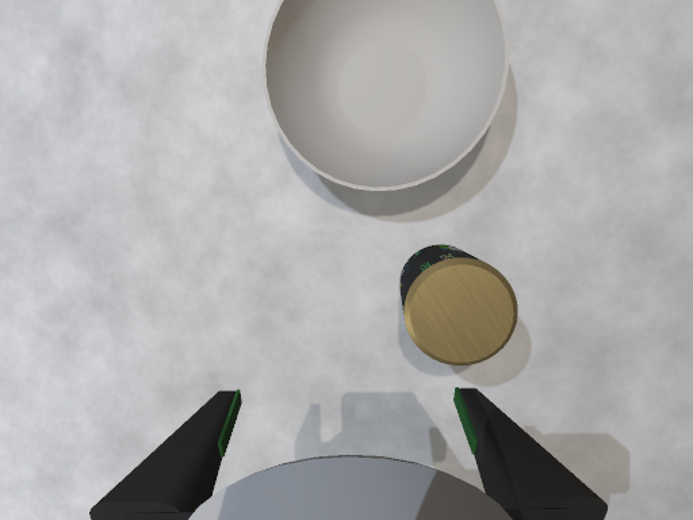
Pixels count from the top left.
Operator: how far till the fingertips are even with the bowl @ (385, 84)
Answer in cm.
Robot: That'd be 27.2 centimeters.
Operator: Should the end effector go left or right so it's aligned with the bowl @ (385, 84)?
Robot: Right, that's it.
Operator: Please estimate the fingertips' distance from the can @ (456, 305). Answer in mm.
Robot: 140 millimeters in a straight line.
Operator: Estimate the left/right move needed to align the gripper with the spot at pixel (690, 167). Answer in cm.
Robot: Approximately 29.3 centimeters right.
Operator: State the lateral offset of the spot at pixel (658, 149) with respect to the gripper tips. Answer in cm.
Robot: 26.7 centimeters right, more or less.
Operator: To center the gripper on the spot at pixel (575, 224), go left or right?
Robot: Looks like right.
